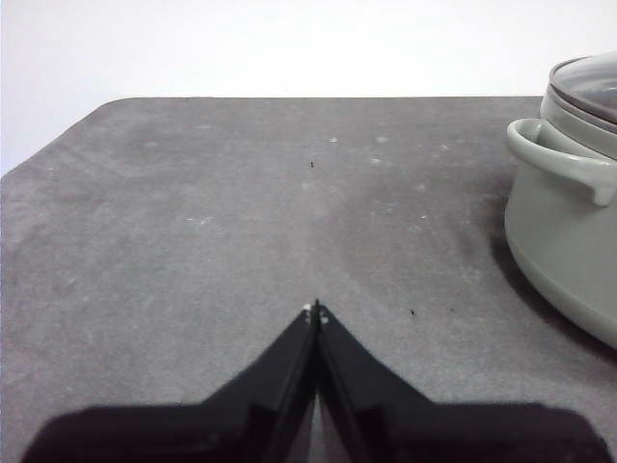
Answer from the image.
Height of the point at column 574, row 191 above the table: 0.097 meters
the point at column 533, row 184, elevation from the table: 0.082 meters
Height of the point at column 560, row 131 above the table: 0.120 meters
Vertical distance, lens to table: 0.211 meters
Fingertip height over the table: 0.118 meters
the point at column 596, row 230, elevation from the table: 0.082 meters
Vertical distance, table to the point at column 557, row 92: 0.138 meters
